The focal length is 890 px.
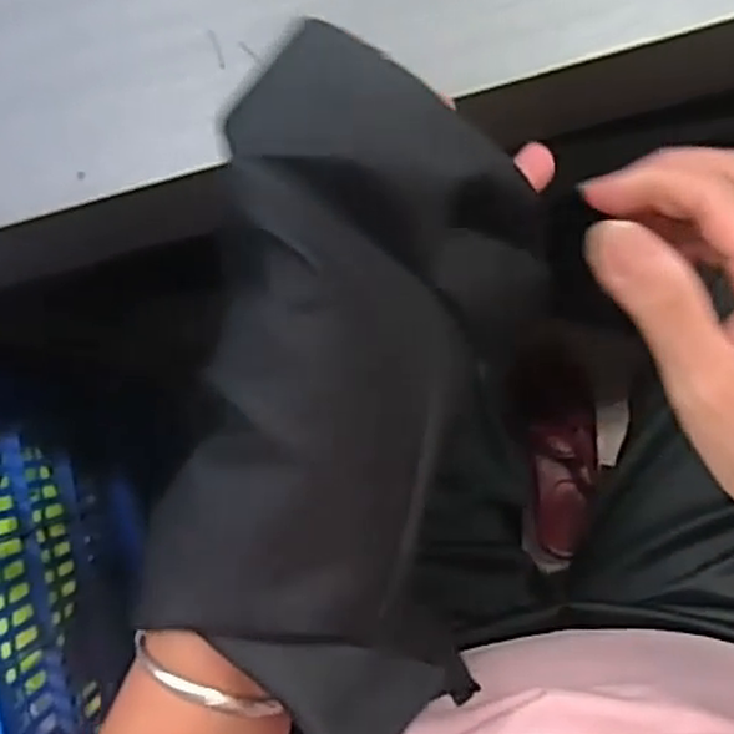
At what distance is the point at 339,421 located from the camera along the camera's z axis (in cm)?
28.5

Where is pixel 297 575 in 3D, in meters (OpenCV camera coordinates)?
(-0.023, 0.069, 0.296)

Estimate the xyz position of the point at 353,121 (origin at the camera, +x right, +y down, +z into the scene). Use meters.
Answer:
(-0.004, -0.076, 0.270)

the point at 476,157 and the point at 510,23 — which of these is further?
the point at 510,23

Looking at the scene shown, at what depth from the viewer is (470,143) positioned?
0.286 metres

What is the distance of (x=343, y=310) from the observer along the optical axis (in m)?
0.279

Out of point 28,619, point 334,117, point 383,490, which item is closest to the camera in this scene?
point 334,117

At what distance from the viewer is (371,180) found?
0.892ft

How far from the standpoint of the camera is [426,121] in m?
0.277

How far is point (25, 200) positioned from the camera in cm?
39.9

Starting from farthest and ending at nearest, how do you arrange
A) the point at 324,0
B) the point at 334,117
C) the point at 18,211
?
the point at 324,0, the point at 18,211, the point at 334,117

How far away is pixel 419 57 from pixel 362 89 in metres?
0.170

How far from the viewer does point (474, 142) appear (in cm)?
28.8

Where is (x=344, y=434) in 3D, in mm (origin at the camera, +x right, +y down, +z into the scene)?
(-7, 22, 286)

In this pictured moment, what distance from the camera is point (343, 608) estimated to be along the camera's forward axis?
12.00 inches

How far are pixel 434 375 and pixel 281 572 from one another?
0.083 m

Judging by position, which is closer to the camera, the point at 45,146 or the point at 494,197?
the point at 494,197

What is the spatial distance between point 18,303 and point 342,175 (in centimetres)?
48.8

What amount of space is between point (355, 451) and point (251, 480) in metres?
0.035

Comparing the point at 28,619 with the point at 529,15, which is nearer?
the point at 529,15

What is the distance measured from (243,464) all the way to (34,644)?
43.5 centimetres

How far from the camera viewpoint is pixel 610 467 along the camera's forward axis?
51.2 centimetres
